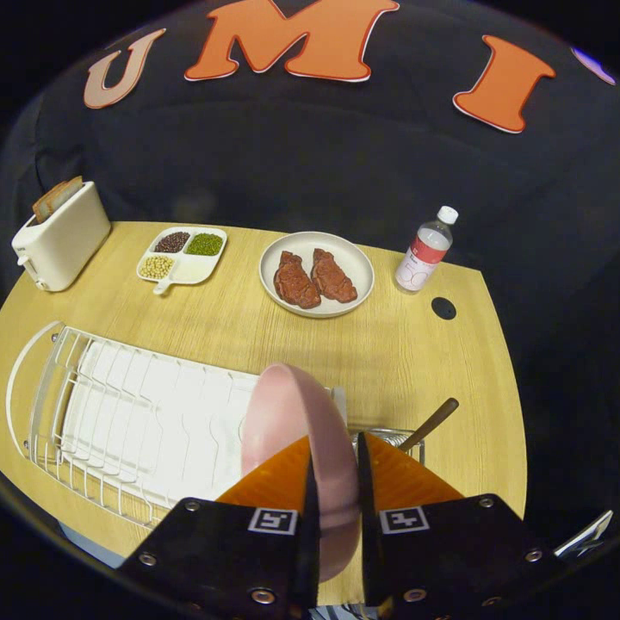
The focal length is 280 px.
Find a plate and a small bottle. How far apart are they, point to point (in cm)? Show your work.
Plate: pixel (300, 242), depth: about 49.4 cm
Small bottle: pixel (430, 246), depth: about 38.8 cm
Gap across the image: about 20.8 cm
Depth gap = 49.4 - 38.8 = 10.6 cm
Distance = sqrt(gap across the image^2 + depth gap^2) = sqrt(20.8^2 + 10.6^2) = 23.3 cm
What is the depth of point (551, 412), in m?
0.541
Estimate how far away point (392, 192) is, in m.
0.483
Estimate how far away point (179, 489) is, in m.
0.241
